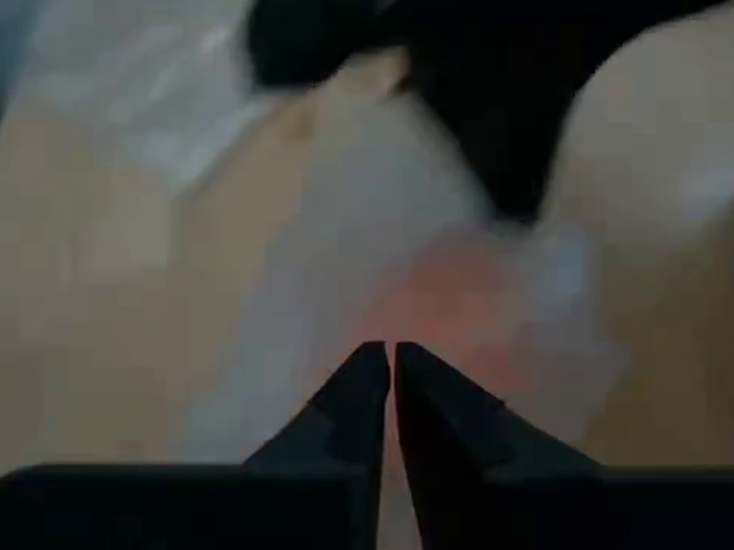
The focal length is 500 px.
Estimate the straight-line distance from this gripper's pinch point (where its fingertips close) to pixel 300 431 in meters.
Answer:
0.047

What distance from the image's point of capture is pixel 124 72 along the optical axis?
32.7 cm

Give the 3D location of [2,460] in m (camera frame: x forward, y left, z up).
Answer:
(0.191, 0.149, -0.076)

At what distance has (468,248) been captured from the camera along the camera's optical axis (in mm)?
269

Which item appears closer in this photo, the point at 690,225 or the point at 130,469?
the point at 130,469

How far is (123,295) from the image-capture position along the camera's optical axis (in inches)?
9.39

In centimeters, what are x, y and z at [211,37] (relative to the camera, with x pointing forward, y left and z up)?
(34.9, 11.2, 17.1)

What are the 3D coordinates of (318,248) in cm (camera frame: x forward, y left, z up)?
(26.3, 2.6, 1.4)

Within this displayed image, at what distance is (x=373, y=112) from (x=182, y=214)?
5.36 inches

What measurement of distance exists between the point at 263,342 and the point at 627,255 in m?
0.197

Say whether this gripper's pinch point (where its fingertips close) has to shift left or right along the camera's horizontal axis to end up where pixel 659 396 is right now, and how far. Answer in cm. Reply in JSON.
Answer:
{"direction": "right", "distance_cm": 13.0}

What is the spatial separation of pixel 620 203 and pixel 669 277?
0.163 feet

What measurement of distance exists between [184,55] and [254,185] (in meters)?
0.132

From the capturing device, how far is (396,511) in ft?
0.657

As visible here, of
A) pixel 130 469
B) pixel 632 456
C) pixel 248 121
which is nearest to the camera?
pixel 130 469

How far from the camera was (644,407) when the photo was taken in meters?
0.230

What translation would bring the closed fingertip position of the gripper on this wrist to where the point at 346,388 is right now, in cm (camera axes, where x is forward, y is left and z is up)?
(-3.1, 0.8, 0.1)

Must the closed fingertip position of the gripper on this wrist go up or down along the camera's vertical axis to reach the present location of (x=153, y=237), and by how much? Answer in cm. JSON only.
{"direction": "up", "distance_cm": 3.9}

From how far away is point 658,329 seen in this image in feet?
0.825

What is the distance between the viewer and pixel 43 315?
228 mm

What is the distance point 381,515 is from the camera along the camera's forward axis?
20.0cm

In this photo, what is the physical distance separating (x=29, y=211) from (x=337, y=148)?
0.581 feet

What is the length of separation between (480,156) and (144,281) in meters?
0.171

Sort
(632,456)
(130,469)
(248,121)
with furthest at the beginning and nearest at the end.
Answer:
(248,121) > (632,456) > (130,469)

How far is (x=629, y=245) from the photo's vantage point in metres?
0.276

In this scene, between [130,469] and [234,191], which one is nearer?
[130,469]
